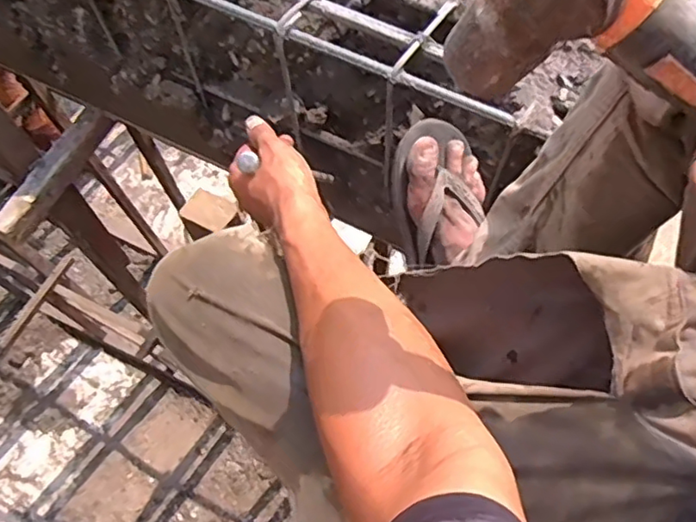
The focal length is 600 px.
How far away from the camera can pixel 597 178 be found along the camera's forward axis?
1.395 feet

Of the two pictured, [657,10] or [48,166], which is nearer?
[657,10]

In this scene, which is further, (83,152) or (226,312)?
(83,152)

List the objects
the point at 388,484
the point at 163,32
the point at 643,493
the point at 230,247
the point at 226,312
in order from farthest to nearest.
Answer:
1. the point at 163,32
2. the point at 230,247
3. the point at 226,312
4. the point at 643,493
5. the point at 388,484

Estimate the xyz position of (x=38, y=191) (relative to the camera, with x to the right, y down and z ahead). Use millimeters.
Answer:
(-533, -119, 1032)

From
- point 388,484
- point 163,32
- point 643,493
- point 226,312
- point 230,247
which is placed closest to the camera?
point 388,484

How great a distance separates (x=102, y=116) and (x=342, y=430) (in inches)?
37.06

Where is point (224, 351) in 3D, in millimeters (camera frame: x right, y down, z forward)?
(-86, 63, 420)

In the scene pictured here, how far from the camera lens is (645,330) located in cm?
37.2

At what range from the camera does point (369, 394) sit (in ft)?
1.095

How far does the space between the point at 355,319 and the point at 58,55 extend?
85.6 cm

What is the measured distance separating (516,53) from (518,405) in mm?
229

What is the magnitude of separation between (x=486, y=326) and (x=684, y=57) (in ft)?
0.905

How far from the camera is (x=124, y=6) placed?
0.843 metres

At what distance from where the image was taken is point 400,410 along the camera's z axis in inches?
12.68

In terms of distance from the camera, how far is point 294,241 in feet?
1.451

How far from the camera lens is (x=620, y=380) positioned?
0.371m

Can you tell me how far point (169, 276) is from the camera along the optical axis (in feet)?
1.522

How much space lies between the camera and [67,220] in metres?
1.235

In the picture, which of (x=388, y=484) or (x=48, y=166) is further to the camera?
(x=48, y=166)

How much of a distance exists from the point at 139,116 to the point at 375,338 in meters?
0.820

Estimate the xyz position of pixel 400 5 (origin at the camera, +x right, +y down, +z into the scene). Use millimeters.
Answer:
(65, -319, 748)
